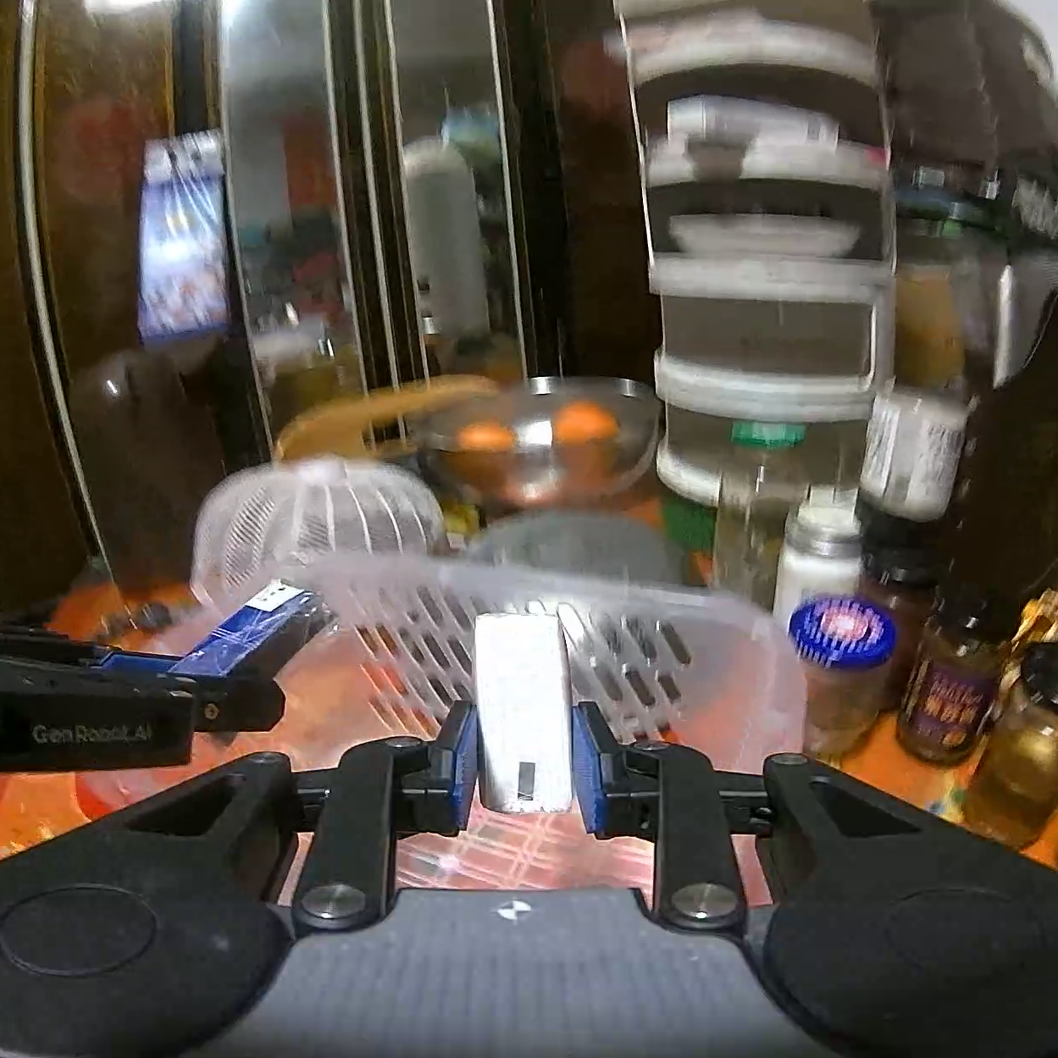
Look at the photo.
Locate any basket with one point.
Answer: <701, 644>
